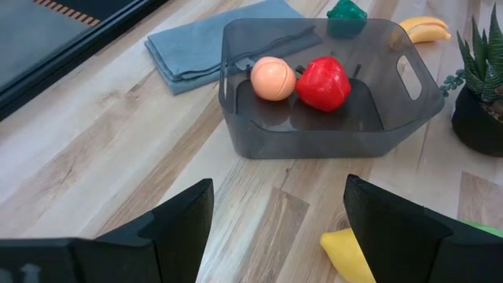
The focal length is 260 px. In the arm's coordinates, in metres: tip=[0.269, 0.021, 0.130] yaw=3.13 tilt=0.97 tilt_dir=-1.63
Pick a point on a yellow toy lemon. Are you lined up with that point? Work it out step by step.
Yellow toy lemon: pixel (350, 253)
Where the gripper would land if lowered straight down: (256, 258)
Error right in the image ≈ 0.070 m
Error up in the image ≈ -0.003 m
Image right, in the arm's axes = (cos(yaw), sin(yaw)) = (cos(3.13), sin(3.13)) = (-1.000, 0.012)
Image up, in the arm's axes = (-sin(yaw), cos(yaw)) = (-0.012, -1.000)
Move = error right × image right + error up × image up = 0.070 × (-1.000, 0.012) + (-0.003) × (-0.012, -1.000) = (-0.070, 0.004) m
New position = tip + move = (0.269, 0.021) + (-0.070, 0.004) = (0.199, 0.025) m
Distance to move = √((-0.070)² + 0.004²) = 0.070 m
Lined up (within 0.02 m)? 0.070 ≥ 0.02, so no
